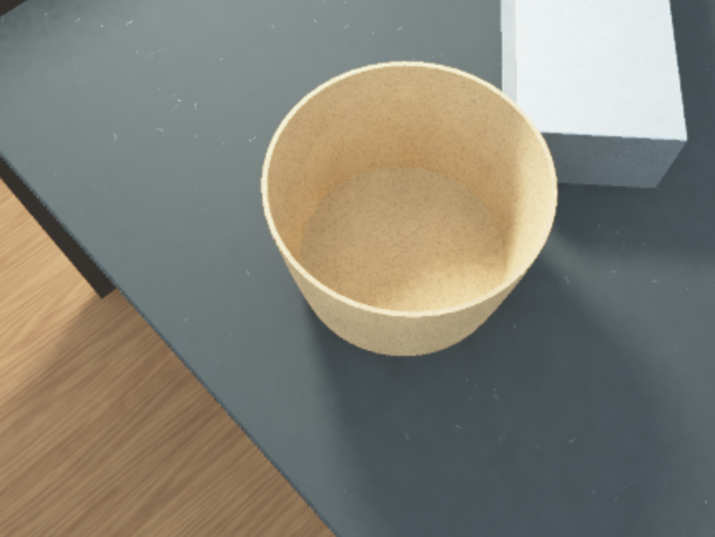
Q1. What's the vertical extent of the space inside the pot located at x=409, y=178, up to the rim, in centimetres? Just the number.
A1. 11.8

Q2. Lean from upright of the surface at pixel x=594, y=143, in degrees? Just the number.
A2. 1

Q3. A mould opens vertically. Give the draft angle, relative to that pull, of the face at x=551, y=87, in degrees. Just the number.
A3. 90

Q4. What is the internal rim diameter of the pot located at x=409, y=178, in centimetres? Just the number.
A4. 19.3

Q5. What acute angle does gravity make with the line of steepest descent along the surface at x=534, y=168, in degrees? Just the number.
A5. 5

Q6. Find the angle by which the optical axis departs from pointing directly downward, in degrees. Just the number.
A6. 24

